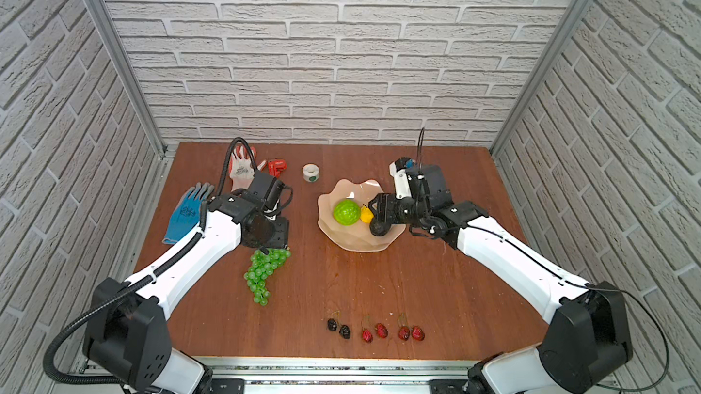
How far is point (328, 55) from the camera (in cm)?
102.0
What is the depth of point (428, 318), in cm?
87.6
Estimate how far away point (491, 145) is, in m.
1.28
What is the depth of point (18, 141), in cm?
65.5
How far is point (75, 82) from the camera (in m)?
0.82
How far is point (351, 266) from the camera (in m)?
0.96
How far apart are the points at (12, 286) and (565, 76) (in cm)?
136.7
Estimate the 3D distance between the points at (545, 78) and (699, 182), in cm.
52.3
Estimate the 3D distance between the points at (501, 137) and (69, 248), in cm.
131.7
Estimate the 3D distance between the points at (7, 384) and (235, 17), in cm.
92.5
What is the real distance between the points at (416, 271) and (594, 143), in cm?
53.3
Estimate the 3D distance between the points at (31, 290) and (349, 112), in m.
0.94
